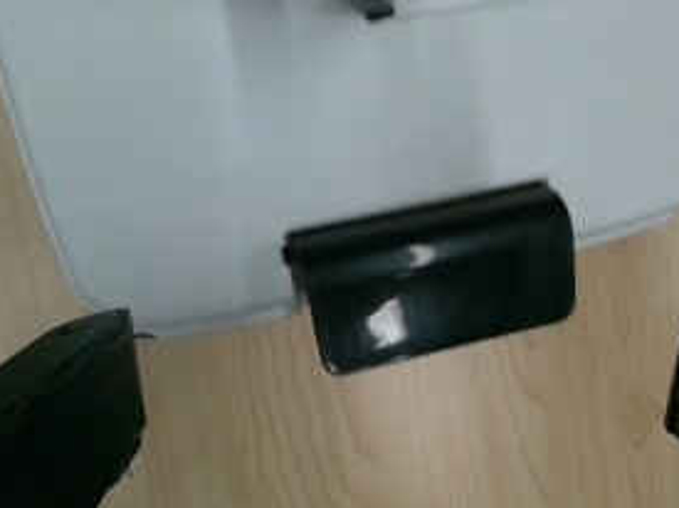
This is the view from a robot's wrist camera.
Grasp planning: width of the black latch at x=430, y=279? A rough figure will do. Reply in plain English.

About 4 centimeters.

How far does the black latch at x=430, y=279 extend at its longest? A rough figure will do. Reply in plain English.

About 7 centimeters.

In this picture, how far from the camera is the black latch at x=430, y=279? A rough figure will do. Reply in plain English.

About 13 centimeters.

